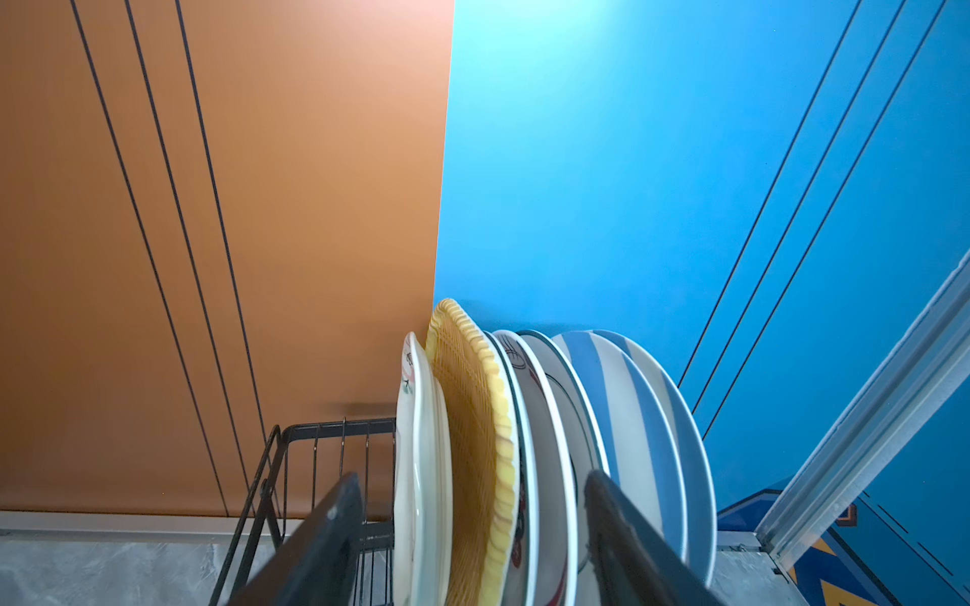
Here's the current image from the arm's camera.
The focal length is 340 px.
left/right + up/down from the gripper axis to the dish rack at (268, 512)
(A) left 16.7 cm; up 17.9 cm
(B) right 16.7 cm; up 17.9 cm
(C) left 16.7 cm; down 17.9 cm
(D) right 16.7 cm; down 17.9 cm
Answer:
(C) left 16.7 cm; down 17.9 cm
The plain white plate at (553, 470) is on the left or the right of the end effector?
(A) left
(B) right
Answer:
(B) right
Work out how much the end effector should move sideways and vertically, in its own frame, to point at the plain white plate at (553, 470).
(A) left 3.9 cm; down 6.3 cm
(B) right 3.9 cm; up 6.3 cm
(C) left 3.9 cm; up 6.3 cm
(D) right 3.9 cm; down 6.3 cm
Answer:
(D) right 3.9 cm; down 6.3 cm
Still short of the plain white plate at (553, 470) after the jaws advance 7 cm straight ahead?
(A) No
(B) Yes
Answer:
(A) No
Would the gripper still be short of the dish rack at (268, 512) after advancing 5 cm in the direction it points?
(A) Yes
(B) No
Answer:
(A) Yes
